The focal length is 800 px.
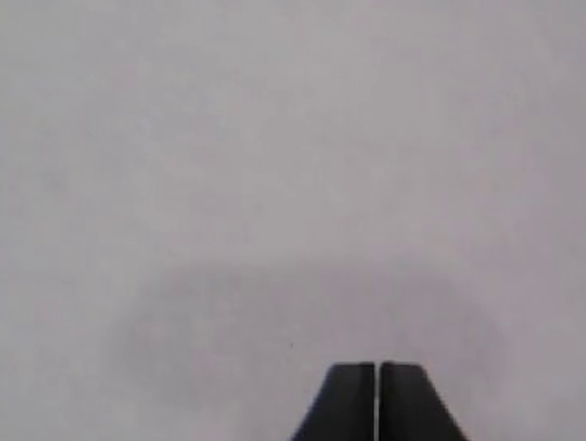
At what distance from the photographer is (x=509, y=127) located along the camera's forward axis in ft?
0.713

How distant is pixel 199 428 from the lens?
17.3 cm

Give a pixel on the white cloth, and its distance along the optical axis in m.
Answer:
(337,101), 0.216 m

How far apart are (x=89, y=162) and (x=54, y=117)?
0.052ft

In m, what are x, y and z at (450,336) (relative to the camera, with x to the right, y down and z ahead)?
(0.037, 0.028, 0.187)

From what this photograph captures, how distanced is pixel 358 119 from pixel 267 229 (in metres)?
0.042

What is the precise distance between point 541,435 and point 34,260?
121mm

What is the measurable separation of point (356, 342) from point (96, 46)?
0.104 metres

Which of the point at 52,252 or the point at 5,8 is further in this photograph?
the point at 5,8

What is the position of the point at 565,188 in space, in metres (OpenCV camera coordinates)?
(0.073, -0.008, 0.210)

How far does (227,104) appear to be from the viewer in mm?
212

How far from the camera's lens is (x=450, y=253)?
0.648 feet

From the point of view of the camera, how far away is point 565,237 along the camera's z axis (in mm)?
203

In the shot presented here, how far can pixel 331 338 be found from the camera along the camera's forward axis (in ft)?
0.605

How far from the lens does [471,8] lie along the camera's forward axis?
0.237 m

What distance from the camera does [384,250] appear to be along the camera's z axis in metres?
0.196

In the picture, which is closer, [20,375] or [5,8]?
[20,375]
